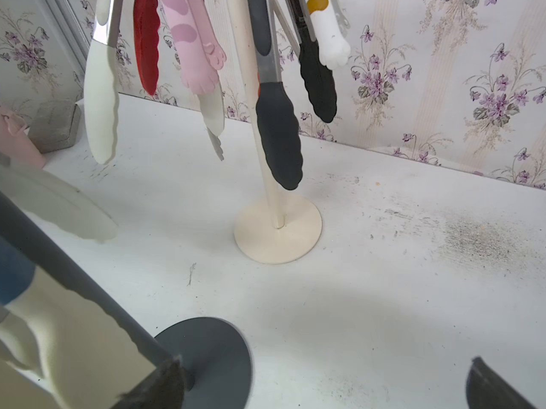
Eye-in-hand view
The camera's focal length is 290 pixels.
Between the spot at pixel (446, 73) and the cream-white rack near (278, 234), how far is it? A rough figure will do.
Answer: Best guess: 402 millimetres.
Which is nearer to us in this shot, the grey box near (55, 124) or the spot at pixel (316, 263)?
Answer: The spot at pixel (316, 263) is closer.
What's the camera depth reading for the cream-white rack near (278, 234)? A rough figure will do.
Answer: I'd estimate 450 millimetres.
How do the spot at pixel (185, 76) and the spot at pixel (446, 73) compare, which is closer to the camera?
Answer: It's the spot at pixel (185, 76).
